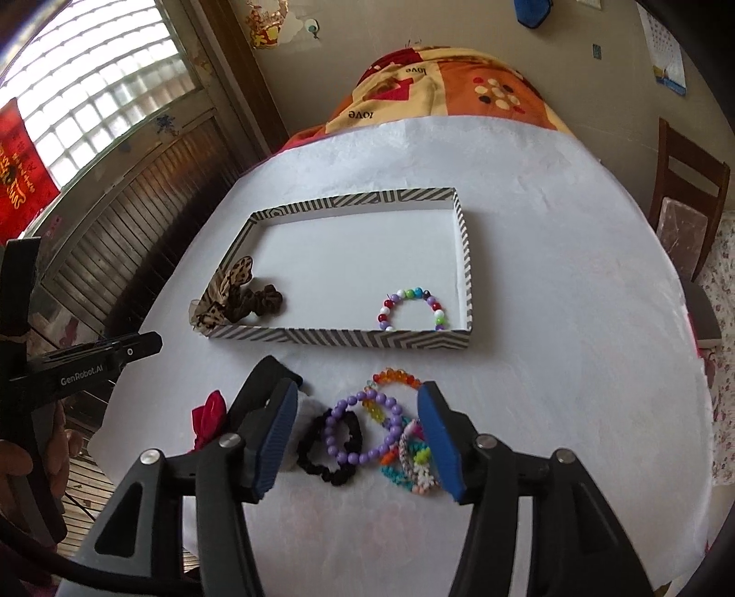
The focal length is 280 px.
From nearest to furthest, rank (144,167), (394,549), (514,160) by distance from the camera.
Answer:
(394,549) → (514,160) → (144,167)

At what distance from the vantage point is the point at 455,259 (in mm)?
310

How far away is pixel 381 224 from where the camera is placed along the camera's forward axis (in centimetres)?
37.6

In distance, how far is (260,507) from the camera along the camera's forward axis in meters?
0.21

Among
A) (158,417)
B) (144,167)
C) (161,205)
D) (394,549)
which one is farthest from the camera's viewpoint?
(161,205)

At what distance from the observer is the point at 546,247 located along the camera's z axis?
0.29 metres

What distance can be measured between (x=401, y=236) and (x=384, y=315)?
4.98 inches

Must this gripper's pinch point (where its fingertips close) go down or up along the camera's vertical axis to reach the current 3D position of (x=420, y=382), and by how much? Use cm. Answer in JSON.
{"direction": "down", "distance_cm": 2.5}

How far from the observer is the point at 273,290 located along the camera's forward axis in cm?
33.7

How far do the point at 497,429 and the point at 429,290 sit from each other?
16.0cm

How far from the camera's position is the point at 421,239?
342 millimetres

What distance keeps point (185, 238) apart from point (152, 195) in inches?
5.84

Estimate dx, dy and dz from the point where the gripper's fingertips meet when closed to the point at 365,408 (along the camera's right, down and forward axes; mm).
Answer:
(8, 48, 113)

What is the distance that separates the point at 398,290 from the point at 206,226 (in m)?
0.47

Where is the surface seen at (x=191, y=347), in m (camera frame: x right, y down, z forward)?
(-0.229, 0.047, 0.345)

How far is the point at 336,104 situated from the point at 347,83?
3.34 inches

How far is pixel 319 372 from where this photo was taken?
275mm

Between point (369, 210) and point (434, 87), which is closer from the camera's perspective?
point (369, 210)

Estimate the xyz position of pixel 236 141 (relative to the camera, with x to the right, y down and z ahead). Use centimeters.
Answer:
(-35.7, -51.9, 67.6)

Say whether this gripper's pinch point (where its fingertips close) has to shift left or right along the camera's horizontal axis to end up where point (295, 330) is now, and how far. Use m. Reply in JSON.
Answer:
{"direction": "left", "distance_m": 0.059}

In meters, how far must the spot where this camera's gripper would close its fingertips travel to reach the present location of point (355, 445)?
0.11

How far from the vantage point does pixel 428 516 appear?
176 millimetres

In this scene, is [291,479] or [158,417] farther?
[158,417]

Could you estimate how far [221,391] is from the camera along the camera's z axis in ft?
0.95

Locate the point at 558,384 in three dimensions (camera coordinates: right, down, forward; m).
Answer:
(0.186, 0.065, 0.202)

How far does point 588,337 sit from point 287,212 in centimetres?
44.7
